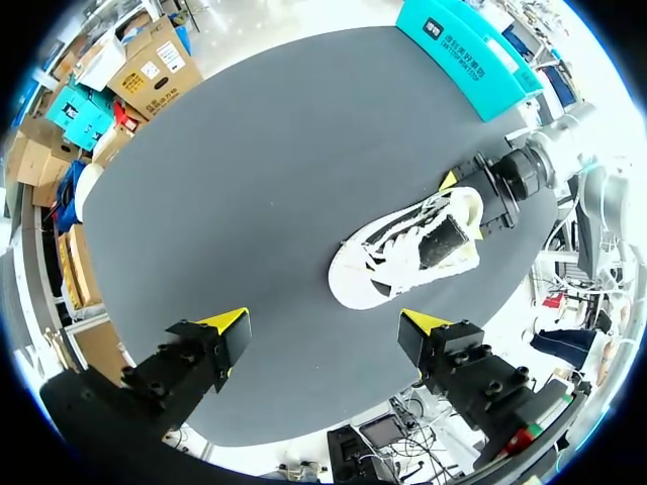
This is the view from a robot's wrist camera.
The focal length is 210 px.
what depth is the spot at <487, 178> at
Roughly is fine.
26 centimeters.
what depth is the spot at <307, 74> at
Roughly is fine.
30 centimeters.
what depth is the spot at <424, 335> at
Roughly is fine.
8 centimeters.
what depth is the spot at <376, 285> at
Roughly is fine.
24 centimeters.
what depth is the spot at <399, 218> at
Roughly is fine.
26 centimeters.
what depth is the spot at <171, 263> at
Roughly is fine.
28 centimeters.
